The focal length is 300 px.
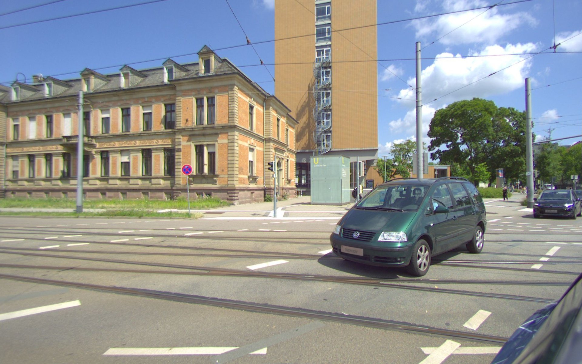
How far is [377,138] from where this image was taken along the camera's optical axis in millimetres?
49080

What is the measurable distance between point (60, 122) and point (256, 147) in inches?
855

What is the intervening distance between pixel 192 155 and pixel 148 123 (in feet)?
21.8

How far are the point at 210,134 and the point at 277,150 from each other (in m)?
9.51

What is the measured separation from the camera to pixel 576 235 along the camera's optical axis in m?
9.33

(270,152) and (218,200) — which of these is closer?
(218,200)

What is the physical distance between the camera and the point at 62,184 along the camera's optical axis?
32.2 m

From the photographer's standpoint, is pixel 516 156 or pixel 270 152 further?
pixel 516 156

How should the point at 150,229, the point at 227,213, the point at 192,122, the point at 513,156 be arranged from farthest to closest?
1. the point at 513,156
2. the point at 192,122
3. the point at 227,213
4. the point at 150,229

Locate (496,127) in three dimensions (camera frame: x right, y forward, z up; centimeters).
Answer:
(4530, 6493, 1062)

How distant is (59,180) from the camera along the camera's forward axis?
32.2 meters

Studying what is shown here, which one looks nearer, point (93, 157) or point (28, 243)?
point (28, 243)

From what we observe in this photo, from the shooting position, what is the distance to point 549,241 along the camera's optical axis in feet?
27.6

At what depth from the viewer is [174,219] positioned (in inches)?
625

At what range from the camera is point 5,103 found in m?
34.3

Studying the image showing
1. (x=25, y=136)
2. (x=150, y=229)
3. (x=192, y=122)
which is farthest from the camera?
(x=25, y=136)

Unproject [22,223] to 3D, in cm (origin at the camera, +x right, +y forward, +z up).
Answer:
(-1193, 1356, -196)

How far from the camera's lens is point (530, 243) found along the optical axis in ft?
26.2

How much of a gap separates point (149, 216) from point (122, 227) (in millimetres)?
5028

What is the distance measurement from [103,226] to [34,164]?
1188 inches

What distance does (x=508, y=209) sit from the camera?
76.6 feet

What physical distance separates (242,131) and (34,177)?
82.4ft

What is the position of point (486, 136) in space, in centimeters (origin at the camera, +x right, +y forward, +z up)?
(3884, 5875, 778)
